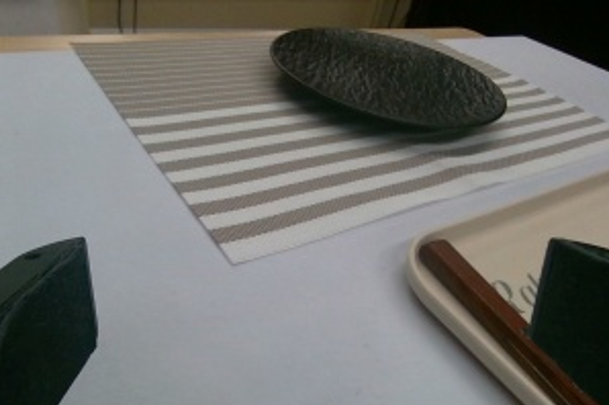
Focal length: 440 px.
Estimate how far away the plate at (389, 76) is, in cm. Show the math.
Real size ~ 20.7 cm
Opposite edges: (272, 41), (504, 113)
Size in the image = sqrt((504 - 272)**2 + (113 - 41)**2) = 243 px
Distance from the camera = focal length * real size / size in the image = 440 * 20.7 / 243 = 37.5 cm
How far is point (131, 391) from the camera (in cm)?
16.0
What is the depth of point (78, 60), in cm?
35.6
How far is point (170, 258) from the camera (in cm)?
21.1
